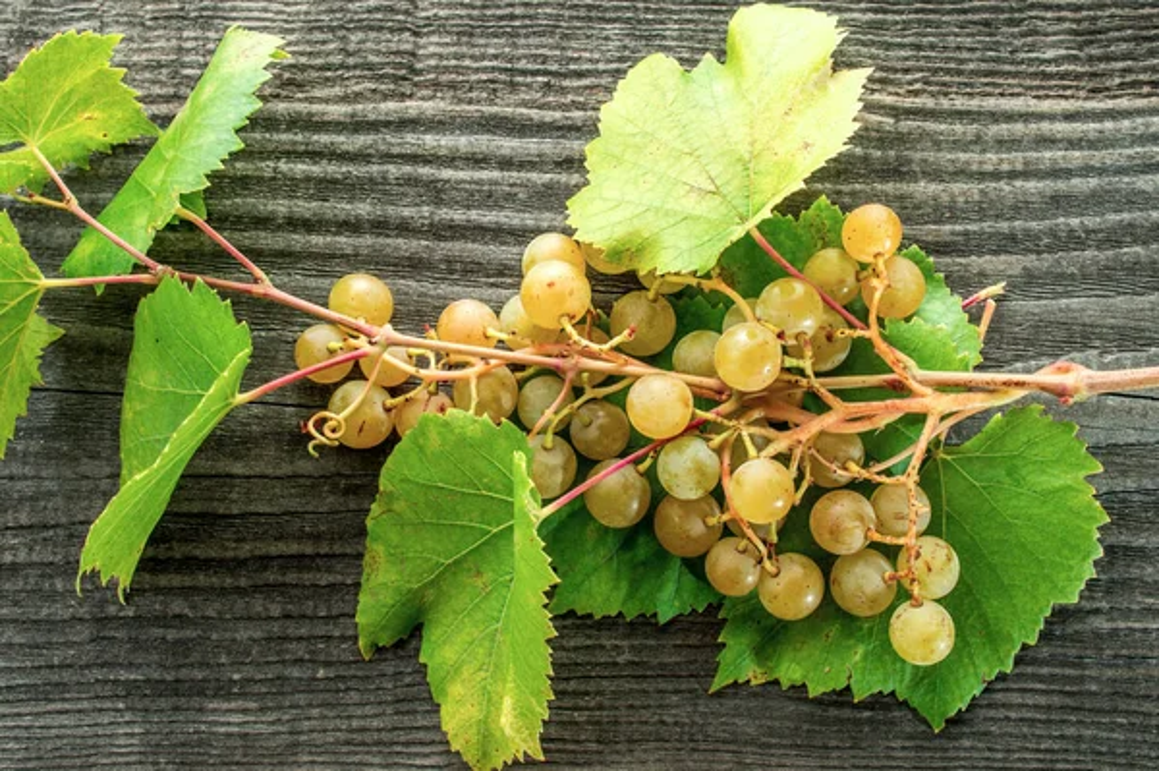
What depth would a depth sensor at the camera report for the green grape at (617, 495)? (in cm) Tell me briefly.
41.2 cm.
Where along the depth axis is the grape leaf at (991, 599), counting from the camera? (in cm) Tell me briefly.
Close to 41.8 cm.
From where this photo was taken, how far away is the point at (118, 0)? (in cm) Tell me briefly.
45.6 cm from the camera.
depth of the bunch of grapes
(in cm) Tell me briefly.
40.3 cm or so.
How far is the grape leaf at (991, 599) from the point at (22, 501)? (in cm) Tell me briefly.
The distance is about 26.3 cm.
